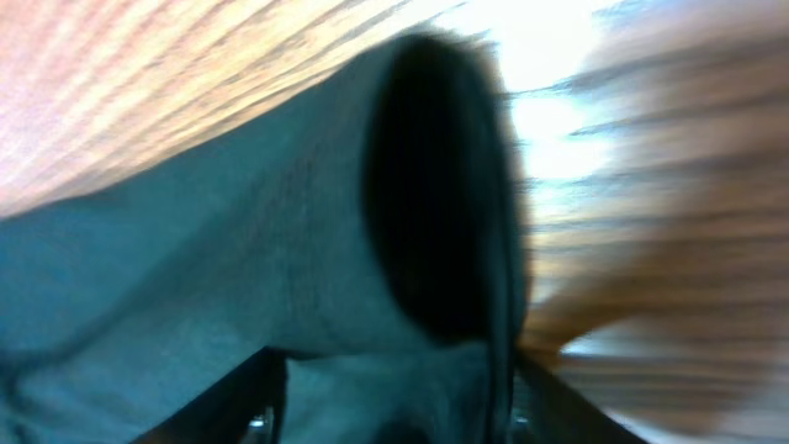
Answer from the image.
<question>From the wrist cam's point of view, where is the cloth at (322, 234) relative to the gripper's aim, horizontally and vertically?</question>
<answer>1.8 cm to the left / 2.4 cm up</answer>
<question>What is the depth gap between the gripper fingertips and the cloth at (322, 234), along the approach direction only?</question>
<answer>2.1 cm</answer>
